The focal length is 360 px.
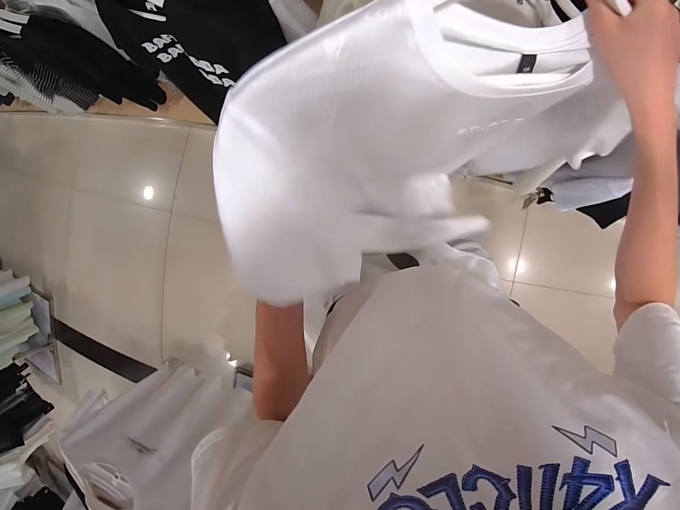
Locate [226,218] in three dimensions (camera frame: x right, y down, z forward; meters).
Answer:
(-0.092, -0.028, 0.279)

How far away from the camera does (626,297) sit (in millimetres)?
297

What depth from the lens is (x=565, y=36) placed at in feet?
0.634

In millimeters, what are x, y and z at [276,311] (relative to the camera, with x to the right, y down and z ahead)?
(-71, 60, 385)

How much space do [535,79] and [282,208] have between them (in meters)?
0.226

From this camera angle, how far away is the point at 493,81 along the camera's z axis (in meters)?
0.217

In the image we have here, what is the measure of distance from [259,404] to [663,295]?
1.547 ft

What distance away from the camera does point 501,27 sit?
0.624 ft

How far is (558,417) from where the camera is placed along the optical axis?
18.7 centimetres

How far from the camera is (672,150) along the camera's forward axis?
18.6cm

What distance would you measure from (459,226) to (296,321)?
0.358 meters

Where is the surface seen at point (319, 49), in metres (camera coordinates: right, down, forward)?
(-0.017, -0.115, 0.181)

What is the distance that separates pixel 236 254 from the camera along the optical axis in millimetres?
309

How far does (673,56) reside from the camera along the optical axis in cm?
14.6

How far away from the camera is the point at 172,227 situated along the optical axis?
159.6cm

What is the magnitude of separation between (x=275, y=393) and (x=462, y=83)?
36.8 cm
